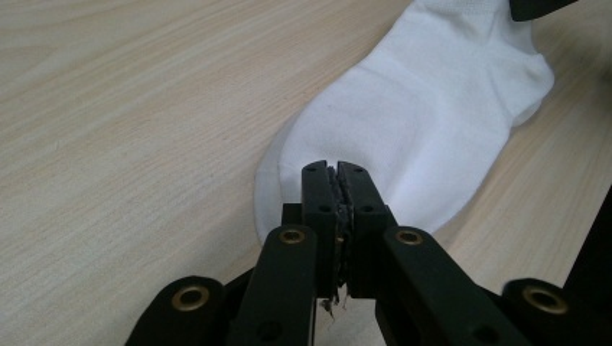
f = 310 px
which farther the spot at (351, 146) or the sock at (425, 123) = The sock at (425, 123)
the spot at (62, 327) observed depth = 4 in
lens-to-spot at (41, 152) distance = 5 in
